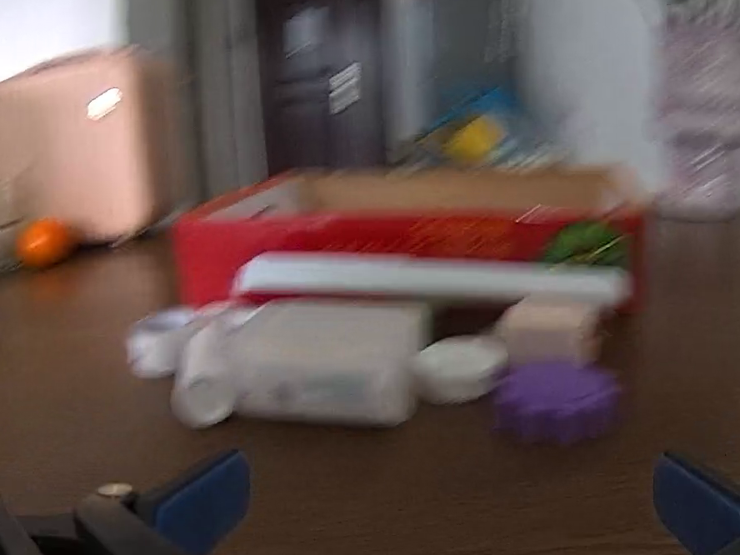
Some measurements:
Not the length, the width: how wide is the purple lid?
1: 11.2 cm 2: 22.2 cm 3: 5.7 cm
3
